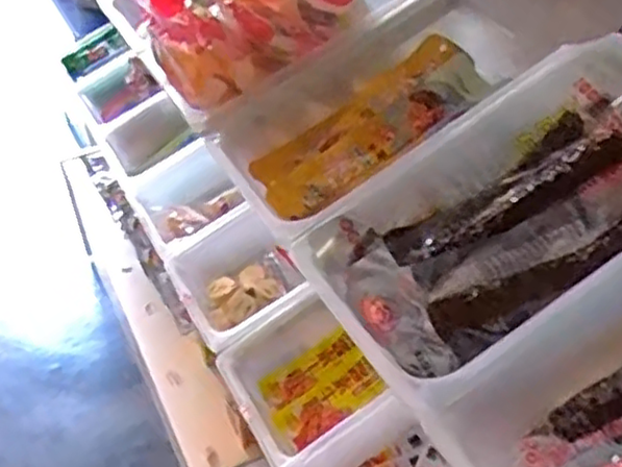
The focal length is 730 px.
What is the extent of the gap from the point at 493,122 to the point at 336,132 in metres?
0.171

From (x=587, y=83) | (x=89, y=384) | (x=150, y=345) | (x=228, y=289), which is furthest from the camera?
(x=89, y=384)

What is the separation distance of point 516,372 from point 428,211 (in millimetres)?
169

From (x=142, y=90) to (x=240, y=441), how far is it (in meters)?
0.618

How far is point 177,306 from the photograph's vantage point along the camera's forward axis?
1.311 m

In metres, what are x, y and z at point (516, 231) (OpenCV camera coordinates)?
(0.149, -0.001, 0.528)

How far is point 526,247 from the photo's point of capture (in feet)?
1.691

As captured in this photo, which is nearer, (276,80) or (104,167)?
(276,80)

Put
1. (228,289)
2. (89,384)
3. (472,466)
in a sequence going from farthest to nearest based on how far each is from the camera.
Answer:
(89,384) > (228,289) > (472,466)

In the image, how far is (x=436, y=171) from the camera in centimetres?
58.1

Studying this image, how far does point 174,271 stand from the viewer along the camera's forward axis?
102.4 cm

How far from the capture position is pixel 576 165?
545mm

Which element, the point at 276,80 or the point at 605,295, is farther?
the point at 276,80

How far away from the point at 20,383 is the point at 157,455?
38.1 cm

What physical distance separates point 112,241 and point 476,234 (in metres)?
1.316

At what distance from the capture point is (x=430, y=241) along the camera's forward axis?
54.4cm

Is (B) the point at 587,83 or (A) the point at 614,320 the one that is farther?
(B) the point at 587,83

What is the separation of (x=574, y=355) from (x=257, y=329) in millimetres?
488

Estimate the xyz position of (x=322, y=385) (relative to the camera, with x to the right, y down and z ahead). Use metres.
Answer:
(0.014, 0.185, 0.887)

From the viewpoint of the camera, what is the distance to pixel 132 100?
128.3 centimetres

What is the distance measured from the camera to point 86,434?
1475 mm

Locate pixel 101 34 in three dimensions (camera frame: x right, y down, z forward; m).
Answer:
(-0.400, -0.380, 1.396)

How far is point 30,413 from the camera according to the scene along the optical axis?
150.8 centimetres
